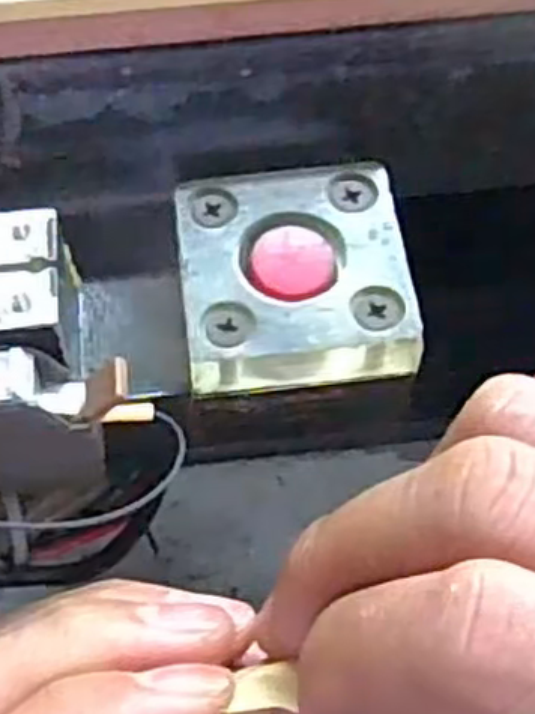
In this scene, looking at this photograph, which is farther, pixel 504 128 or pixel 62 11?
pixel 504 128

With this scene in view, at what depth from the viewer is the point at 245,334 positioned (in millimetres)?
172

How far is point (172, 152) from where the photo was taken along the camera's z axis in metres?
0.192

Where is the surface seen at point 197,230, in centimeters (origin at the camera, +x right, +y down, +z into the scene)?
(-1.3, -2.3, 18.3)

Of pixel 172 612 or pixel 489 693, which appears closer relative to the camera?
pixel 489 693

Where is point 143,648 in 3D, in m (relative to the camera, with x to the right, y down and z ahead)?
(-0.019, 0.044, 0.149)

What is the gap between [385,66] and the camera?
0.184 m

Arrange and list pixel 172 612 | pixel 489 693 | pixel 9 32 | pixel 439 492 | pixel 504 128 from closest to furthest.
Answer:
pixel 489 693, pixel 439 492, pixel 172 612, pixel 9 32, pixel 504 128

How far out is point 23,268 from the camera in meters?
0.162

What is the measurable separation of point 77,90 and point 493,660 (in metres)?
0.123

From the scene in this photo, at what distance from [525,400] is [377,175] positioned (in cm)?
6.2

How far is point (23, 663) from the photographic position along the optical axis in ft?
0.476

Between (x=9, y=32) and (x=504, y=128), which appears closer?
(x=9, y=32)

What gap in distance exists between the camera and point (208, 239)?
7.14 inches

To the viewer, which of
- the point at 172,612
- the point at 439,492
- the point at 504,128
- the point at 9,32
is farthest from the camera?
the point at 504,128

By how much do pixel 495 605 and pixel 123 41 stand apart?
121 millimetres

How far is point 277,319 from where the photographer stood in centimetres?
17.3

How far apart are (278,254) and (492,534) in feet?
0.243

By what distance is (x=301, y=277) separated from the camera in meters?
0.178

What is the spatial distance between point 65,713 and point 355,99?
119mm

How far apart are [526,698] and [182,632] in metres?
0.062

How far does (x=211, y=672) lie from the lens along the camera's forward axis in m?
0.145

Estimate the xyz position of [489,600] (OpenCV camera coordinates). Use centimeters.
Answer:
(2.4, 2.7, 11.1)
